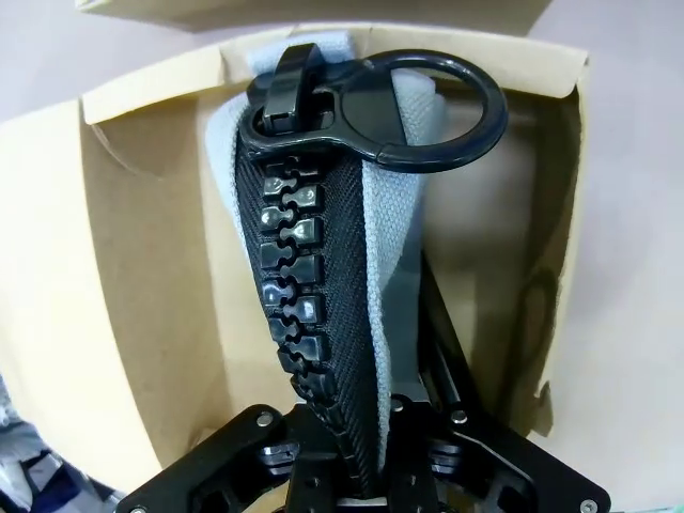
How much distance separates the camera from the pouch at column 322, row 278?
77 millimetres
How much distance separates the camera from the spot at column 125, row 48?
205 millimetres
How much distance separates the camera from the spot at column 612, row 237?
165 millimetres
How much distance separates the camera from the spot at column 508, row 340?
197 millimetres
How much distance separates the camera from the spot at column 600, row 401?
193 millimetres
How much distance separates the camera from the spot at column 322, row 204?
77 millimetres
